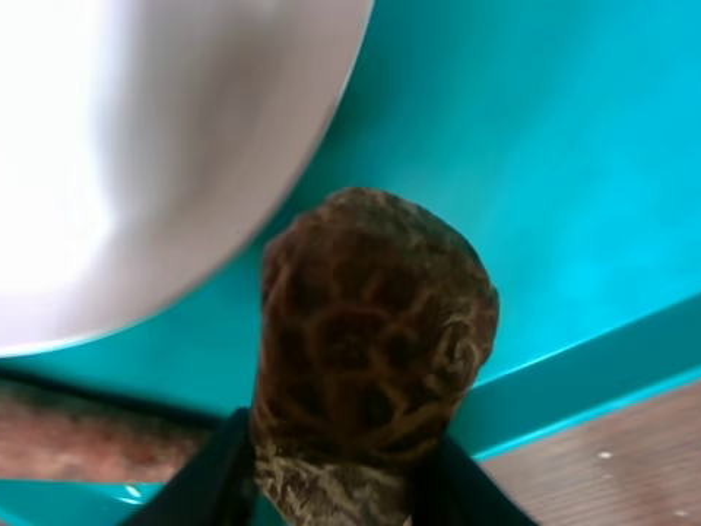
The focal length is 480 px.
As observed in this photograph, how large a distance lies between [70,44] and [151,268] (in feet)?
0.148

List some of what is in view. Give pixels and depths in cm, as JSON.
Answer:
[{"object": "teal tray", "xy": [567, 174], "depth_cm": 11.2}, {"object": "white plate", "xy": [57, 146], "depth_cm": 9.7}]

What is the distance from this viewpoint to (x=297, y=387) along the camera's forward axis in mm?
71

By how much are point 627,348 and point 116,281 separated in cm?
13.7

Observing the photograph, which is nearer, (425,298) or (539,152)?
(425,298)

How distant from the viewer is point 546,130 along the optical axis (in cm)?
10.6

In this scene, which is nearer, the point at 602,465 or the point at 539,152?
the point at 539,152

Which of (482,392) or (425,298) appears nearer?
(425,298)

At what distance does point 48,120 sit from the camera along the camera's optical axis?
3.69 inches

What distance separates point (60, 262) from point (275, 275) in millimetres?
64

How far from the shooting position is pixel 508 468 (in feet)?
0.588

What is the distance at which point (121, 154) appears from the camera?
0.323ft

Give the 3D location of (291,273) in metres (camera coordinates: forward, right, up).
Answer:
(0.069, -0.009, -0.002)

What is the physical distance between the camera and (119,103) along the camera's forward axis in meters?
0.093

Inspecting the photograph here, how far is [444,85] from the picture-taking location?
100mm

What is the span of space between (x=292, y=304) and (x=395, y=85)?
55mm

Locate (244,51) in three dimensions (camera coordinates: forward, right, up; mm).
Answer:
(89, -20, 40)

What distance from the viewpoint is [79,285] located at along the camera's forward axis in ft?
0.342
